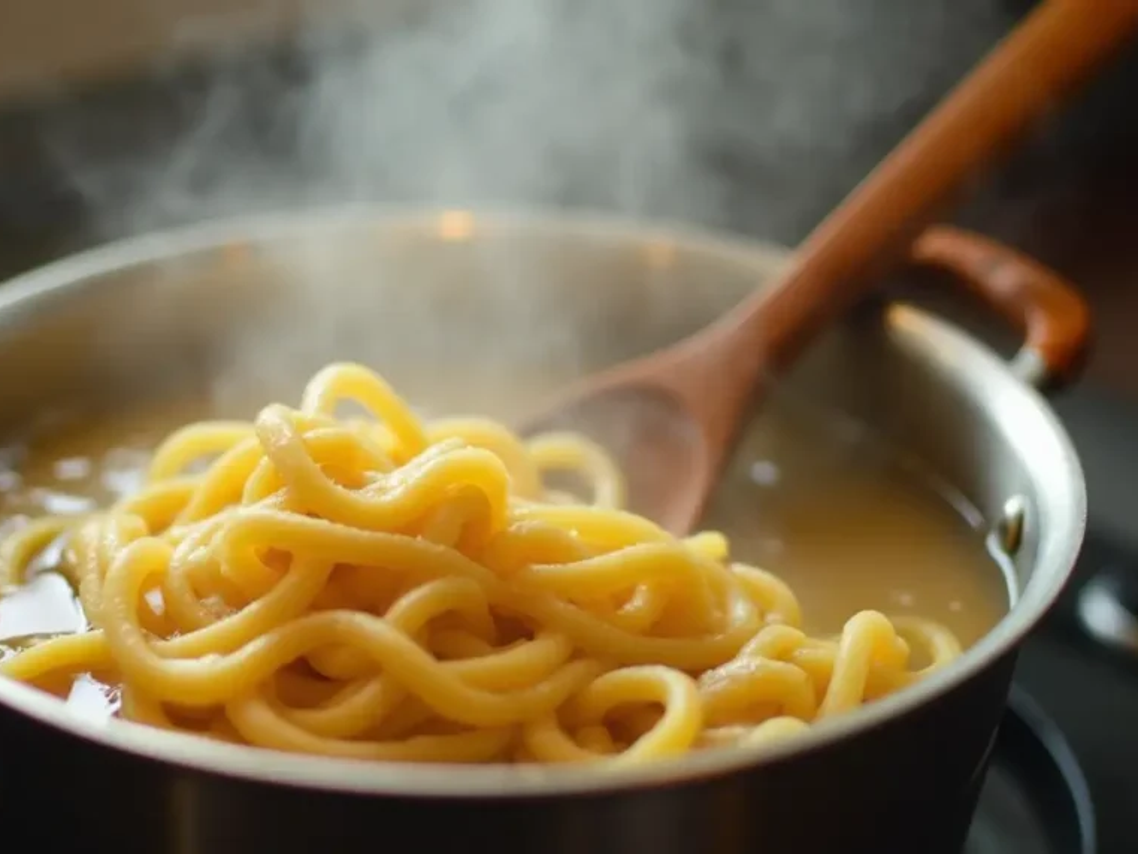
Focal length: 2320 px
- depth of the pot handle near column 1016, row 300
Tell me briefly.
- Estimated at 21.6 inches.
